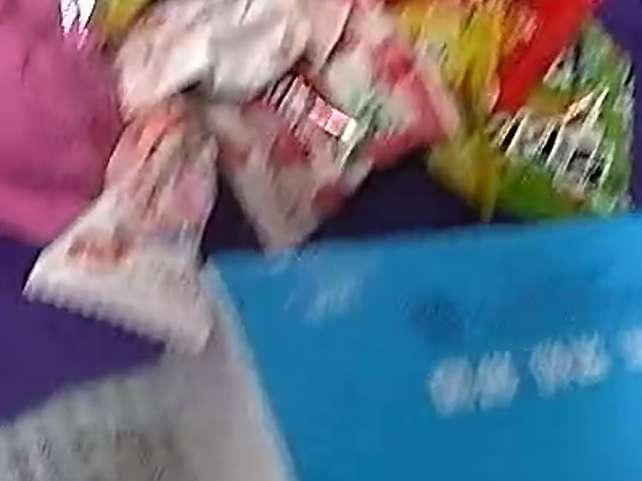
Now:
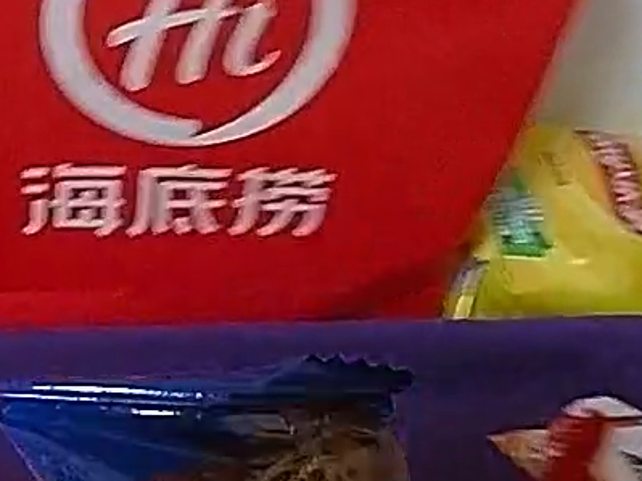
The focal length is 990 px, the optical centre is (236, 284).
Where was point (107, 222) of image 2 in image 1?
out of view
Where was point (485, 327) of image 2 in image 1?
out of view
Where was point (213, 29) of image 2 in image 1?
out of view
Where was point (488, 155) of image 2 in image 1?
out of view
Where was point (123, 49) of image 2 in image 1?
out of view
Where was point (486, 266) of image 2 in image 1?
out of view
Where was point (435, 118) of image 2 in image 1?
out of view
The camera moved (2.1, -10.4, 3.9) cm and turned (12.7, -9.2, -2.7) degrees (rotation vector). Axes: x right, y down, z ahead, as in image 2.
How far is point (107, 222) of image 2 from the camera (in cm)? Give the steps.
Match in image 1: out of view, so can't triangulate
Depth by eye: about 31.0 cm
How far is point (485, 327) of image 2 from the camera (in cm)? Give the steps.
Match in image 1: out of view, so can't triangulate
Depth by eye: about 36.8 cm
